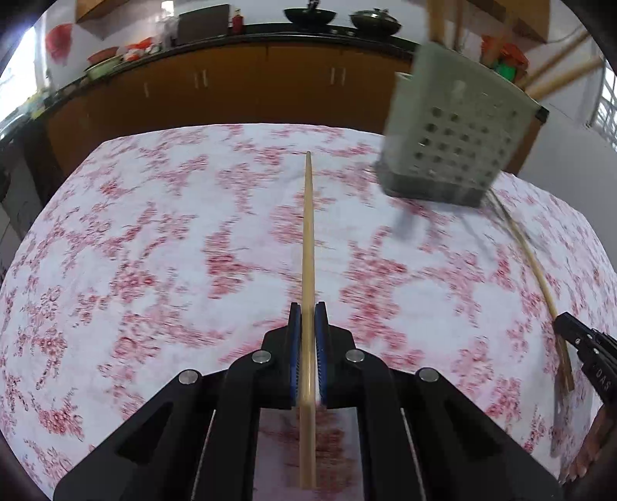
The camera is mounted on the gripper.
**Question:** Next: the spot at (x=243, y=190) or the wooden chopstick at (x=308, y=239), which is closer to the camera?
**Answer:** wooden chopstick at (x=308, y=239)

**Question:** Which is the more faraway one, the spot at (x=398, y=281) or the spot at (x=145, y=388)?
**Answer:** spot at (x=398, y=281)

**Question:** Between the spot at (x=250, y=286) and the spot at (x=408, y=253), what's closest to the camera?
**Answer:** spot at (x=250, y=286)

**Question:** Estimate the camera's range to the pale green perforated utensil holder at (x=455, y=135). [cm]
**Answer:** 15.2

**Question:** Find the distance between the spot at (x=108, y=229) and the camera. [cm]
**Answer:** 15.8

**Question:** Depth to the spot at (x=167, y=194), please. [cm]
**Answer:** 18.8

